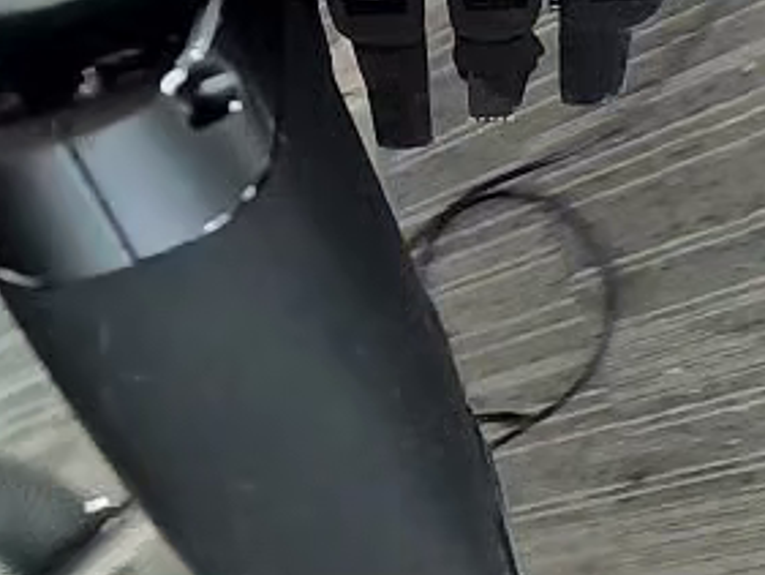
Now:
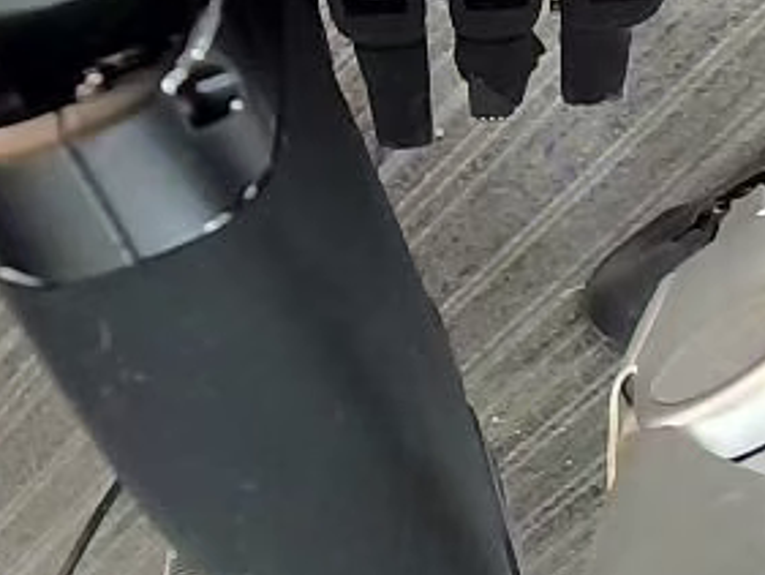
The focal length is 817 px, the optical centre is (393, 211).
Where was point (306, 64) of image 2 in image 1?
on the gripper
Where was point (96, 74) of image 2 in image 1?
on the gripper
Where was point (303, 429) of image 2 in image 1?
on the gripper
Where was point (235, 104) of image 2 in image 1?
on the gripper
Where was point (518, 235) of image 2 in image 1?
out of view
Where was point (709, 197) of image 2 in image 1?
out of view
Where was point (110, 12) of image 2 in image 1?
on the gripper
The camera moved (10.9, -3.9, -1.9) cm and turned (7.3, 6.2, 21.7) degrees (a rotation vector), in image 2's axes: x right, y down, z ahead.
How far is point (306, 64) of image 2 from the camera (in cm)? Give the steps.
Match in image 1: it moves with the camera, so can't triangulate
Depth by eye ≈ 7.8 cm
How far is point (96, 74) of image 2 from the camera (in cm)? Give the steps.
Match in image 1: it moves with the camera, so can't triangulate
Depth by eye ≈ 6.6 cm
